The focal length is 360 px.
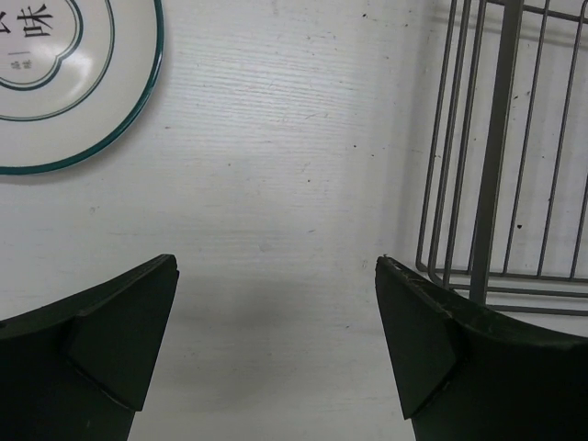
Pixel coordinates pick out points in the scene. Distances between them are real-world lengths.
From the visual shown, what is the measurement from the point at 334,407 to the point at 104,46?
308mm

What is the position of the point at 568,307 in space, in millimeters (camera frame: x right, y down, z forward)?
(242, 72, 307)

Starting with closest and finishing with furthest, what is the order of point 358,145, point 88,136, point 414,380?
1. point 414,380
2. point 88,136
3. point 358,145

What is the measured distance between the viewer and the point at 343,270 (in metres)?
0.273

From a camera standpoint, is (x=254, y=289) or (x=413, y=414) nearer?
(x=413, y=414)

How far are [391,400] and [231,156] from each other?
23.0 centimetres

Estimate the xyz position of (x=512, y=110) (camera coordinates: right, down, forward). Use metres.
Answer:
(0.177, -0.089, 0.281)

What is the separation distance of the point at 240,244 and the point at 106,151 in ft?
0.360

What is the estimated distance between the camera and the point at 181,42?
9.43 inches

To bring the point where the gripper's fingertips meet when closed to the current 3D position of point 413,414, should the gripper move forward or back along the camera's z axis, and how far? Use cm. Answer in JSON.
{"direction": "back", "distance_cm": 4.4}

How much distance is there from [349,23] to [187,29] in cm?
11.3

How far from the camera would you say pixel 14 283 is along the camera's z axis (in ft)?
0.782

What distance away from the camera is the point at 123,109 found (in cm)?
23.8

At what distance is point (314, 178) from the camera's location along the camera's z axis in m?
0.263

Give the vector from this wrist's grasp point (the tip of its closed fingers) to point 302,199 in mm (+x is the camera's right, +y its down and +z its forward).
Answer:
(17, -34, 113)

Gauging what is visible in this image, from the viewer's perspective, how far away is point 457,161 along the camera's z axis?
278 millimetres

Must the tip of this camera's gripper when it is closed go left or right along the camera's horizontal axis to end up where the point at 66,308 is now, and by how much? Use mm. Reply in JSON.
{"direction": "left", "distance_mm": 49}

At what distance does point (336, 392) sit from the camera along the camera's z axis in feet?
0.924

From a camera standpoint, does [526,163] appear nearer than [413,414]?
No

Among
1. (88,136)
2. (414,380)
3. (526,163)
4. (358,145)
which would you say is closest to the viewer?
(414,380)

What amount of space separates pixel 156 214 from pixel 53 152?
7.6cm

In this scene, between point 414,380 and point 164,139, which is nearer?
point 414,380

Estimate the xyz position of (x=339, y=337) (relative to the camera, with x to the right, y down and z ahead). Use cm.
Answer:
(4.0, 8.8, 27.8)

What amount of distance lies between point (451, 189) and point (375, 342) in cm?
13.3

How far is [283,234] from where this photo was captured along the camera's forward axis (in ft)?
0.863

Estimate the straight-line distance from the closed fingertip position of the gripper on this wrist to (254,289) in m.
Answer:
0.120

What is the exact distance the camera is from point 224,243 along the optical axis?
25.7 cm
